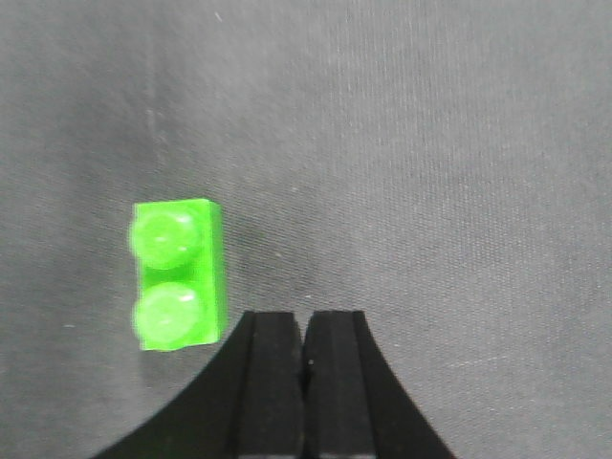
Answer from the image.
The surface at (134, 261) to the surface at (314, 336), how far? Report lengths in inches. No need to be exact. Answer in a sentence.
Taking depth into account, the surface at (134, 261) and the surface at (314, 336) are 7 in apart.
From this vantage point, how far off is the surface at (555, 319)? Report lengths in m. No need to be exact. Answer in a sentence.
The distance from the camera to the surface at (555, 319) is 0.24 m.
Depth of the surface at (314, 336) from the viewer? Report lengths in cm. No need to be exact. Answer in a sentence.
From the viewpoint of this photo, the surface at (314, 336) is 10 cm away.
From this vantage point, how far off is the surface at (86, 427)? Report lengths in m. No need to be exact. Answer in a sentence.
The estimated depth of the surface at (86, 427) from the camera is 0.23 m.
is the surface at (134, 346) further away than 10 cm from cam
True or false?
true
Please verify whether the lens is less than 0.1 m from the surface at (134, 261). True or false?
false
